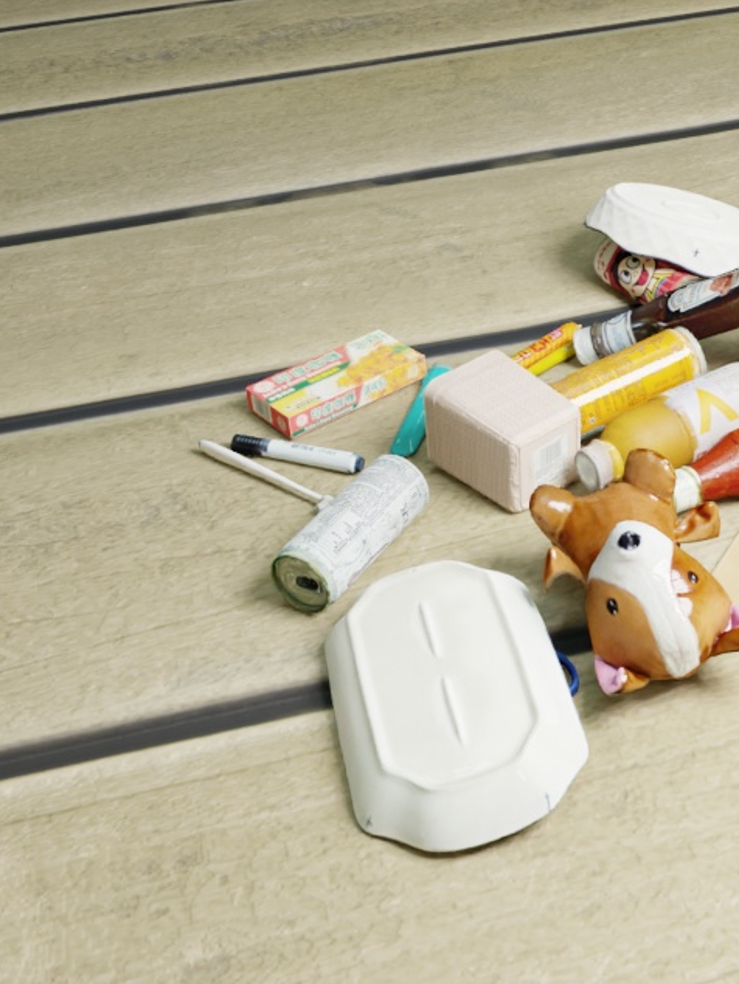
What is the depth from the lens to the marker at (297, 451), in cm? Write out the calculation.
Edge pixels: (230, 442), (364, 466)
Physical size across the view ~ 12.1 cm
Size in pixels = sqrt((364 - 230)**2 + (466 - 442)**2) = 136 px
Focal length ~ 1420 px
Distance = focal length * physical size / size in pixels = 1420 * 12.1 / 136 = 126.3 cm
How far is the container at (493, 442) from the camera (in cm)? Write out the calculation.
Edge pixels: (430, 384), (569, 478)
Physical size across the view ~ 14.2 cm
Size in pixels = sqrt((569 - 430)**2 + (478 - 384)**2) = 168 px
Distance = focal length * physical size / size in pixels = 1420 * 14.2 / 168 = 120.0 cm
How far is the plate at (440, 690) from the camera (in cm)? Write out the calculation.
Edge pixels: (451, 561), (451, 853)
Physical size across the view ~ 20.2 cm
Size in pixels = 853 - 561 = 292 px
Distance = focal length * physical size / size in pixels = 1420 * 20.2 / 292 = 98.2 cm
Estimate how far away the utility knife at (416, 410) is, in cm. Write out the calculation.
Edge pixels: (442, 365), (401, 456)
Physical size across the view ~ 9.3 cm
Size in pixels = sqrt((442 - 401)**2 + (456 - 365)**2) = 100 px
Distance = focal length * physical size / size in pixels = 1420 * 9.3 / 100 = 132.1 cm
